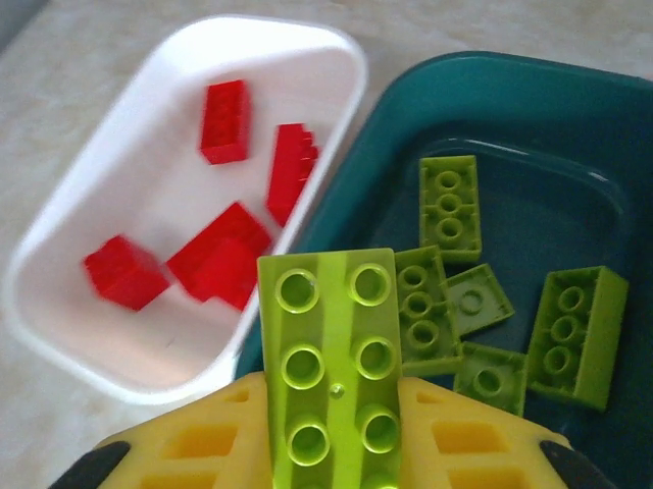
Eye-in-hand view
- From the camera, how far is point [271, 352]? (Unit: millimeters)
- ~87 mm.
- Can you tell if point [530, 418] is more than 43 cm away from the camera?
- No.
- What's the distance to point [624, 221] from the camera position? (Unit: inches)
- ~8.9 in.
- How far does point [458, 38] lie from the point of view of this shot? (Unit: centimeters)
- ~31.2 cm.
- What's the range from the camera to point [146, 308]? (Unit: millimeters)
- ~277 mm.
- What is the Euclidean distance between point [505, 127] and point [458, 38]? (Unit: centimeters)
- ~11.1 cm.
